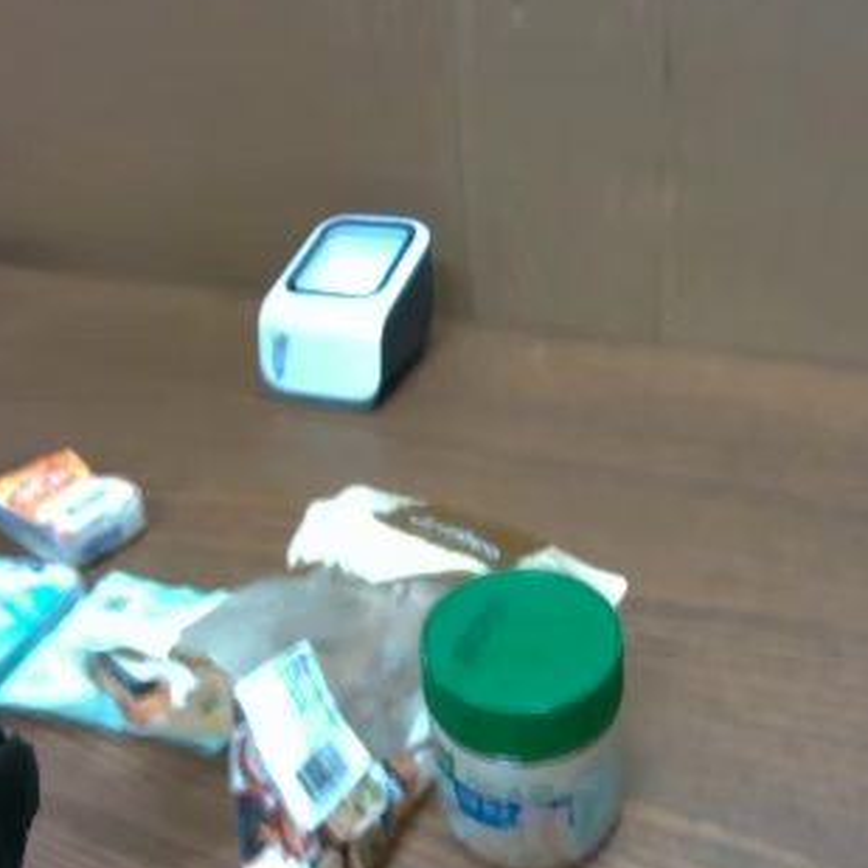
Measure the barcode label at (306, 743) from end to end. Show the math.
Actual size ≈ 5.2 cm
Edges: (263, 665), (339, 803)
Apparent size = √((339 − 263)² + (803 − 665)²) = 158 px
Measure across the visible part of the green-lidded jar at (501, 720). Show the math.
Actual size ≈ 5.7 cm
Edges: (434, 720), (616, 720)
Apparent size = 616 − 434 = 182 px
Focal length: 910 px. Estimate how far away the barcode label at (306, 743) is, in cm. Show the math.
Depth = focal length × actual size ÷ apparent size = 910 × 5.2 ÷ 158 = 29.9 cm
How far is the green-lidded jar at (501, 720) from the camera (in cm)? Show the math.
Depth = focal length × actual size ÷ apparent size = 910 × 5.7 ÷ 182 = 28.5 cm
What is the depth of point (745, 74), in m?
0.546
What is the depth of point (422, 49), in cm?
62.1
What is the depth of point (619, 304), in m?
0.656
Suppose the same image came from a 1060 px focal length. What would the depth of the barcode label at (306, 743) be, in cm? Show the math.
Depth = focal length × actual size ÷ apparent size = 1060 × 5.2 ÷ 158 = 34.9 cm
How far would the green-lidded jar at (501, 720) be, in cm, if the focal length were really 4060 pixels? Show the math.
Depth = focal length × actual size ÷ apparent size = 4060 × 5.7 ÷ 182 = 127.2 cm
